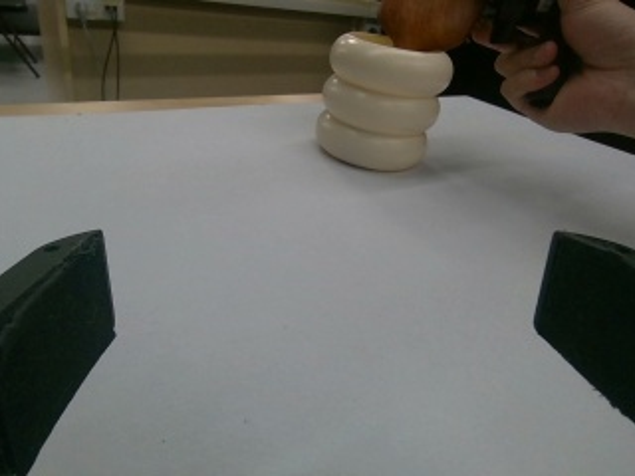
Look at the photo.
Operator: From where the camera is, is point (447, 119) the more distant one compared to the holder at (383, 100)? Answer yes or no.
Robot: yes
Operator: Of the two, point (159, 121) and point (356, 312), which one is farther back? Use a full sentence.
Robot: As for point (159, 121) and point (356, 312), the farther away is point (159, 121).
Operator: What's the depth of point (566, 403) in this frame? Use a full sentence.
Robot: The depth at point (566, 403) is 0.20 metres.
Operator: How much more distant than point (304, 361) is point (120, 116)? Use a full sentence.
Robot: The range offset of point (120, 116) beyond point (304, 361) is 0.21 metres.
